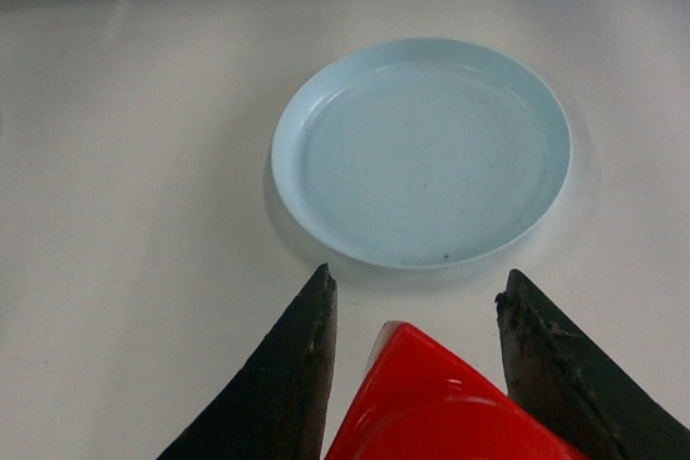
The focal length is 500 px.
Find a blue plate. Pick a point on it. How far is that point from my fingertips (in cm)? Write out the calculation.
Where the fingertips would meet: at (418, 285), depth: about 10.1 cm
Blue plate: at (422, 152), depth: about 33.3 cm
Ahead = object depth - fingertip depth = 33.3 - 10.1 = 23.2 cm
Right of the fingertips: about 2.3 cm
Down from the fingertips: about -3.6 cm
Total distance = sqrt(ahead^2 + right^2 + down^2) = sqrt(23.2^2 + 2.3^2 + (-3.6)^2) = 23.6 cm
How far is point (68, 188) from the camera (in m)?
0.35
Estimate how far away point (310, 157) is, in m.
0.34
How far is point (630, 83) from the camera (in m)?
0.35
